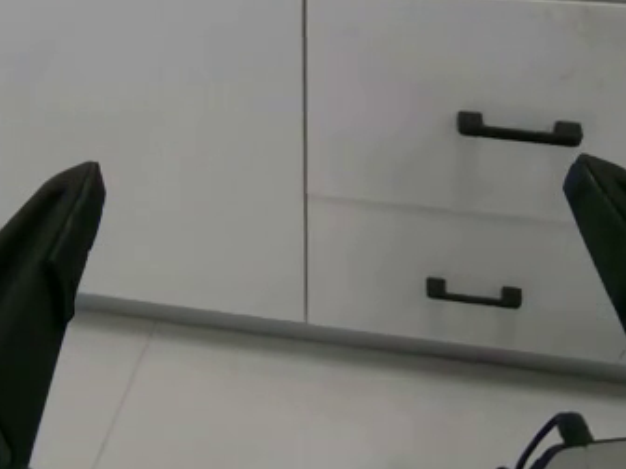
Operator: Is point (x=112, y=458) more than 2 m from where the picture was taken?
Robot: No
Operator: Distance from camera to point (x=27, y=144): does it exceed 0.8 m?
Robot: No
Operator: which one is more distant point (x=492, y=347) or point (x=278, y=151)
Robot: point (x=492, y=347)
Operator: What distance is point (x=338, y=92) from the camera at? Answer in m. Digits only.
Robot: 0.528
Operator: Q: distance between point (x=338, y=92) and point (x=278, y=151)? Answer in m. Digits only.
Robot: 0.088
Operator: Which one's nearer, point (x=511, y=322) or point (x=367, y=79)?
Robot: point (x=367, y=79)
